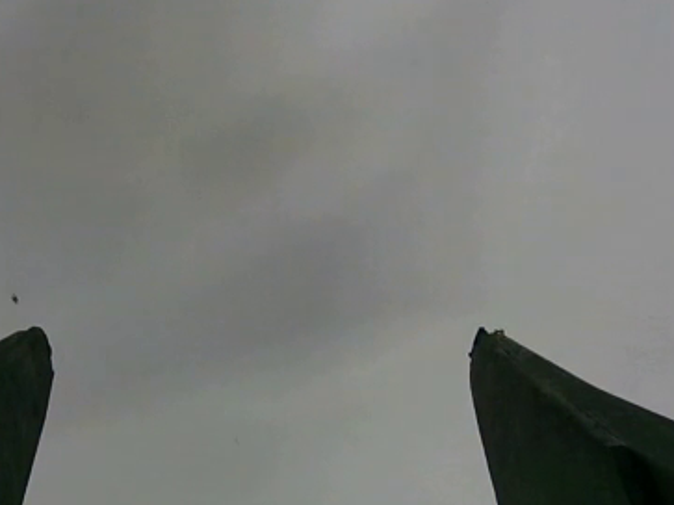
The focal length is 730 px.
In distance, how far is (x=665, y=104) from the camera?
189 mm

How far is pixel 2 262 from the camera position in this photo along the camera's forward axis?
0.752ft

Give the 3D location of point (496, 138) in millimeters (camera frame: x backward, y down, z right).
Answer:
(-197, -30, 42)

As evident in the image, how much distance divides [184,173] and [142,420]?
0.113m

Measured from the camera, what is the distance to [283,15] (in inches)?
7.06

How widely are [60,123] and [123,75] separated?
25 millimetres

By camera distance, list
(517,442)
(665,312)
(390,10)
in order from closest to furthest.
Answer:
(517,442)
(390,10)
(665,312)

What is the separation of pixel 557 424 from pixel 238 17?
0.125 meters

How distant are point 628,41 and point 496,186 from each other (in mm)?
49

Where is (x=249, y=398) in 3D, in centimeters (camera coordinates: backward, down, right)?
(-26.2, 5.3, -3.2)

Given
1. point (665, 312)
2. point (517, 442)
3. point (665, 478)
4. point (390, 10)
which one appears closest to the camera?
point (665, 478)

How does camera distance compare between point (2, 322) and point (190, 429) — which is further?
point (190, 429)

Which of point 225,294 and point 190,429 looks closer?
point 225,294

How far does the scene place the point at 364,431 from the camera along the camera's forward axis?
0.884 feet

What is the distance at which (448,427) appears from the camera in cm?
26.6

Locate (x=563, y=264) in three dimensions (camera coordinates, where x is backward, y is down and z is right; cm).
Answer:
(-22.0, 0.4, 6.7)

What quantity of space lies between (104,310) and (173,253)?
3.6cm

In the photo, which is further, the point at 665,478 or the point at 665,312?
the point at 665,312

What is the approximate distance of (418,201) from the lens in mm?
209

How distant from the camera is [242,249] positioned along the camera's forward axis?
222 millimetres

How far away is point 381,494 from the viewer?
11.48 inches

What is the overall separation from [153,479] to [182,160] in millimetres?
153

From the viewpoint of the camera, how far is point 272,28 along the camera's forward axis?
0.181 m
